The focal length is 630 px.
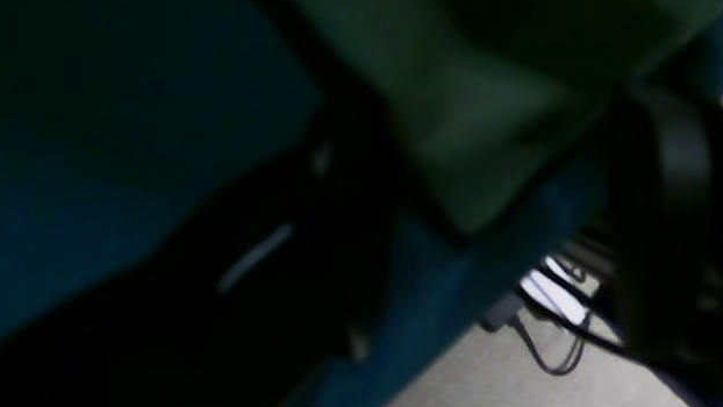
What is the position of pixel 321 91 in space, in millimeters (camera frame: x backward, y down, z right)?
(-109, -19, -6)

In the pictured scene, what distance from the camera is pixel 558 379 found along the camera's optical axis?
98.7 cm

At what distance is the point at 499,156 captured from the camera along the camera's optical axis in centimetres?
10.5

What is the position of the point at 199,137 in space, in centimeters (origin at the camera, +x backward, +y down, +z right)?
(-11.2, -1.1, -2.5)

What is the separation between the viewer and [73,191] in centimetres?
11.4

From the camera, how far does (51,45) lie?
10.8 centimetres

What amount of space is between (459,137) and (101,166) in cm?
5.7

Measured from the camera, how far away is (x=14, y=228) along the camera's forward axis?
0.382 ft

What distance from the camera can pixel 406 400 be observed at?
3.144 feet

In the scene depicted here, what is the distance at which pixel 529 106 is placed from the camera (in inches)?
4.12

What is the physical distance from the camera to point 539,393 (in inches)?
38.88

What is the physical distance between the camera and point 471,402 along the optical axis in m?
0.975

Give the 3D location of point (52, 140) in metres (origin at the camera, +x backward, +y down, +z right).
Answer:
(-0.112, -0.010, -0.046)
